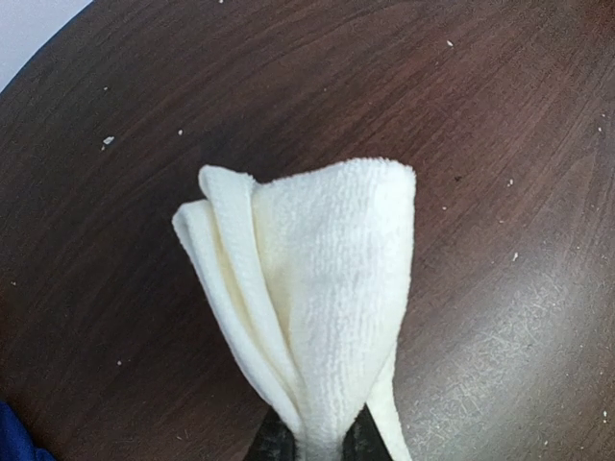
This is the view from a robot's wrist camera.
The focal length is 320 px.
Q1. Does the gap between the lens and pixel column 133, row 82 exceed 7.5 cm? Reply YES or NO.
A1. YES.

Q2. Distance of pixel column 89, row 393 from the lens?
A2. 15.4 cm.

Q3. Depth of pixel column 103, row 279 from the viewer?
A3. 16.5 cm.

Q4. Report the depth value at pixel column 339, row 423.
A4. 7.1 cm.

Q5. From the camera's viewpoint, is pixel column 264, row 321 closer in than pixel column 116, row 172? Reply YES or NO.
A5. YES.

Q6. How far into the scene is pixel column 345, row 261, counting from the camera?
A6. 7.7 cm.

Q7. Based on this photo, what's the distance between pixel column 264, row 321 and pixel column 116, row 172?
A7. 16.4 cm.

